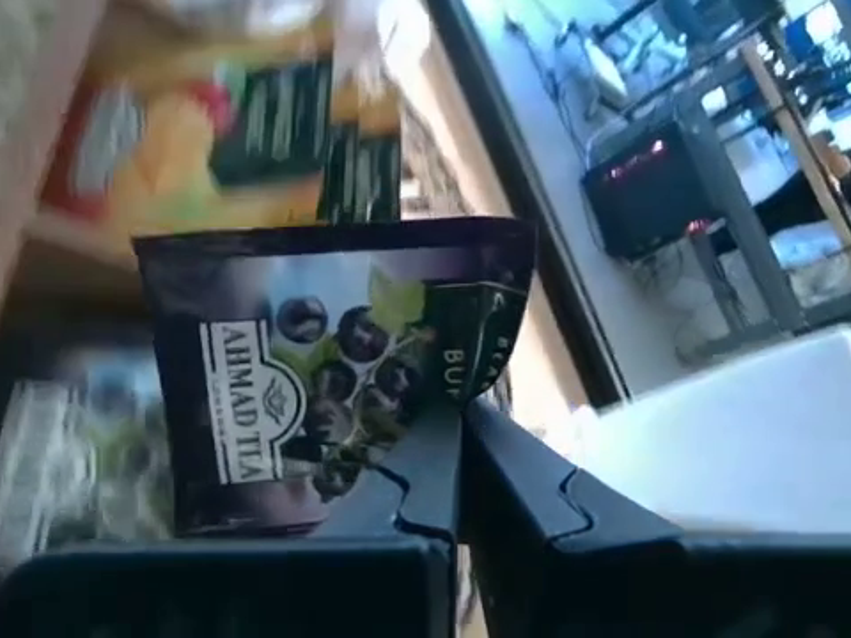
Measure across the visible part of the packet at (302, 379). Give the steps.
True size ≈ 5.9 cm
Opposite edges: (163, 388), (490, 369)
Size in the image = √((490 - 163)² + (388 - 369)²) = 328 px
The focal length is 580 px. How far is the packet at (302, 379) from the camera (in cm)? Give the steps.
Distance = focal length × true size / size in the image = 580 × 5.9 / 328 = 10.4 cm
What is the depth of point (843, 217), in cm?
214.2
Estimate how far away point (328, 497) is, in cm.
10.6
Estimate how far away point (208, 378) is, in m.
0.10
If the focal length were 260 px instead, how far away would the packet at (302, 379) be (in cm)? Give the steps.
Distance = focal length × true size / size in the image = 260 × 5.9 / 328 = 4.7 cm
